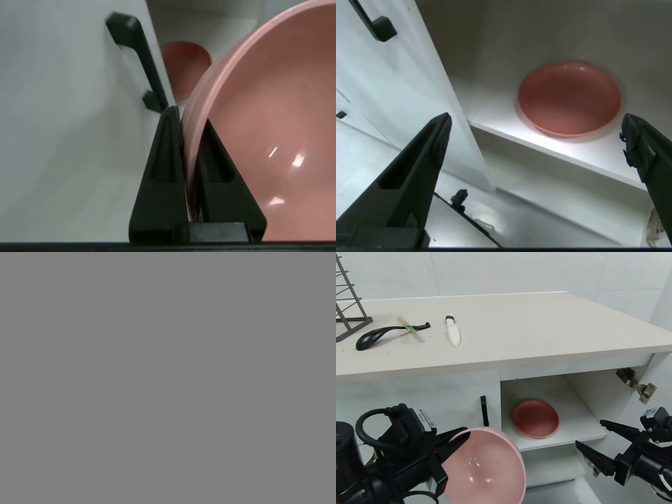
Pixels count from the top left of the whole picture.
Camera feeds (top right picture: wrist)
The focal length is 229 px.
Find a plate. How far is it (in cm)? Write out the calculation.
Pixel: (569, 98)
Edges: (518, 99), (620, 99)
Apparent span = 620 - 518 = 102 px
Physical span ≈ 16.2 cm
Depth = focal length · physical span / apparent span = 229 · 16.2 / 102 = 36.4 cm
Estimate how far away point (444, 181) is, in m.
0.752
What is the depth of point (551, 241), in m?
0.637
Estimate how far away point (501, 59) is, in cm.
46.0
